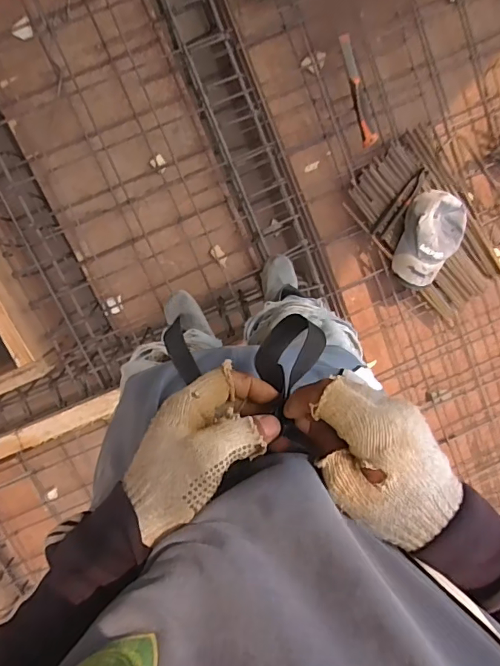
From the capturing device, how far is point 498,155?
1.506 metres

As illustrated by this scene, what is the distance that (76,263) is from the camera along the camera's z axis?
145.1 centimetres

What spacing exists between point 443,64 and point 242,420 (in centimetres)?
155.6

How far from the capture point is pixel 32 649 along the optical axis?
0.292m

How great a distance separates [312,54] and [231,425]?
140.8 centimetres

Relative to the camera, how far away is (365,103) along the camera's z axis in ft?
4.655

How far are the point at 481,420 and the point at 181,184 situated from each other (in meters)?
1.282

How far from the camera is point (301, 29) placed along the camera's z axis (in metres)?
1.385

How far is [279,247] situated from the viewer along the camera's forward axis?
1.621 m

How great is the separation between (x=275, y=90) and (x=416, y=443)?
1.364m

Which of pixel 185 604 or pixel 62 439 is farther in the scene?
pixel 62 439

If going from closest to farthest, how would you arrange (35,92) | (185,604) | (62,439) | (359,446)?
1. (185,604)
2. (359,446)
3. (35,92)
4. (62,439)

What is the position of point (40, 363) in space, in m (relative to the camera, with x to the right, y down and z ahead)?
(-0.604, 0.088, 1.377)

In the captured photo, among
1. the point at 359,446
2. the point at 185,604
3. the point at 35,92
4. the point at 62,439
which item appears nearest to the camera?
the point at 185,604

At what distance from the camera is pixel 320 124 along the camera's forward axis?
1.438m

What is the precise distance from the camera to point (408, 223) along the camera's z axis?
1409 millimetres

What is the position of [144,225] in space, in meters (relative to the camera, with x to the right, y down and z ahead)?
(-0.318, -0.325, 1.434)

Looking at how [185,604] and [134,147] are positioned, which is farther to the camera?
[134,147]

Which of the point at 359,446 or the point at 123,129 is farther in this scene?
the point at 123,129

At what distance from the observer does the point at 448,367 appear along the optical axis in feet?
5.297

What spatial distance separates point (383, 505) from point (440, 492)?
1.53 inches

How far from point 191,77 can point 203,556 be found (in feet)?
4.792

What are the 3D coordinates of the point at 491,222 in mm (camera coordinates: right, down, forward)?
(788, -360, 1554)
